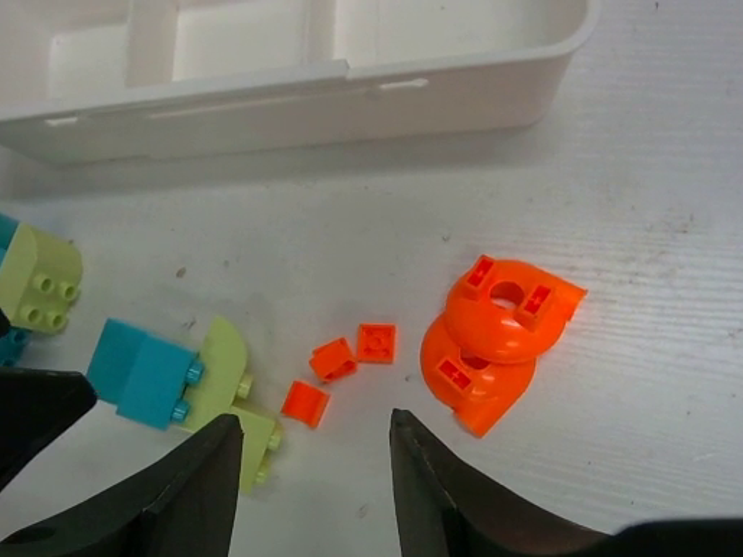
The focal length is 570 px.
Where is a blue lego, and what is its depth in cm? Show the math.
Pixel: (140, 371)
Opposite edges: (127, 417), (159, 337)
Apparent size = √((159 − 127)² + (417 − 337)²) = 86 px
True size ≈ 3.1 cm
Distance from the camera = focal length × true size / apparent size = 570 × 3.1 / 86 = 20.5 cm
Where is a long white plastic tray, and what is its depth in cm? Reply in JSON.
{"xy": [64, 80], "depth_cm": 31.1}
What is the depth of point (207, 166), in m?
0.285
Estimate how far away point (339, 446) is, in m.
0.251
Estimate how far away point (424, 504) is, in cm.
9.3
